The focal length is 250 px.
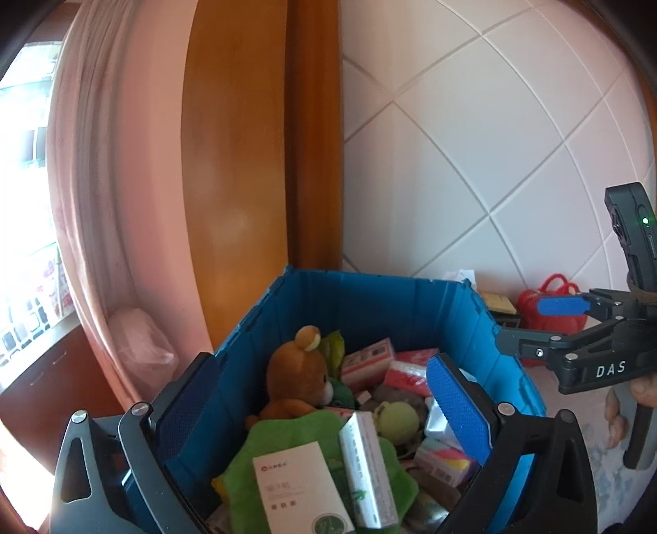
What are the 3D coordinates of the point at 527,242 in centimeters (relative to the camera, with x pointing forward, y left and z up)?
(59.6, -63.9, 11.8)

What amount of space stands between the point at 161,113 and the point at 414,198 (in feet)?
3.096

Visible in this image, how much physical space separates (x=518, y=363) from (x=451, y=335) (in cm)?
24.5

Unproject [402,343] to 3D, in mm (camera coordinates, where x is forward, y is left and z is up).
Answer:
(567, -187, -149)

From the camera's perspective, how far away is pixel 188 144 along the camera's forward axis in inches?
20.77

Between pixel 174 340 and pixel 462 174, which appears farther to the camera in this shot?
pixel 174 340

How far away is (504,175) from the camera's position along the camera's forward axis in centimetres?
54.3

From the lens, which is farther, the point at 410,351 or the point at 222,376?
the point at 410,351

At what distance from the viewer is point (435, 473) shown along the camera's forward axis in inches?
8.37

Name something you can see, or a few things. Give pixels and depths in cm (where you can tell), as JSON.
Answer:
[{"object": "narrow carton", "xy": [365, 468]}, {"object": "white box", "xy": [296, 489], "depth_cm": 18.2}]

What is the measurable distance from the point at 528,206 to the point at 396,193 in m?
0.431

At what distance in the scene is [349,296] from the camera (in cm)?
55.5

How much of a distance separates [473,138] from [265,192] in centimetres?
58.0

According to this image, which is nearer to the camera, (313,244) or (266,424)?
(266,424)

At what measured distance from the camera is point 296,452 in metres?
0.219

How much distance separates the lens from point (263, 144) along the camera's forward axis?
503mm

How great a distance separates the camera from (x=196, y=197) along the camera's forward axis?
585 millimetres

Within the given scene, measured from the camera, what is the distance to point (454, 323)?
19.18 inches
